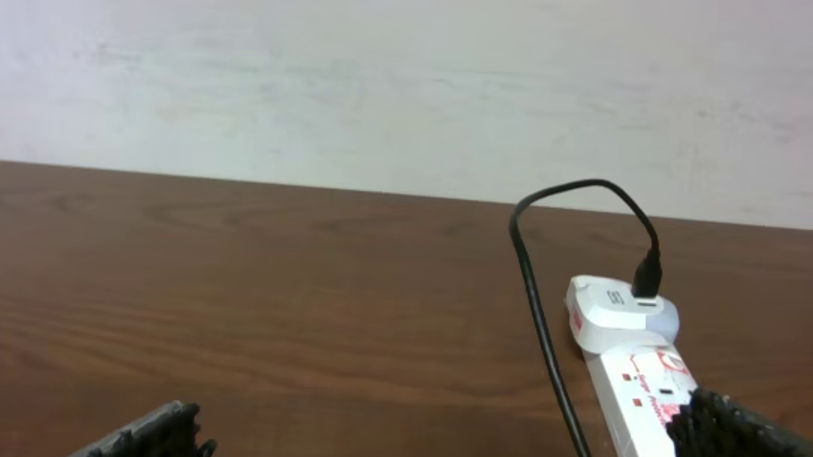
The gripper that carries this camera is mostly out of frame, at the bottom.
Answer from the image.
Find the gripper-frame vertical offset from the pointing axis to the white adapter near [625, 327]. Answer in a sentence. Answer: Go 0.104m down.
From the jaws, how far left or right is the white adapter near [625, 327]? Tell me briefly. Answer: From here, 0.135m to the right.
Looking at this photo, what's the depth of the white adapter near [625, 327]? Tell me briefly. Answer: Roughly 0.330m from the viewpoint.
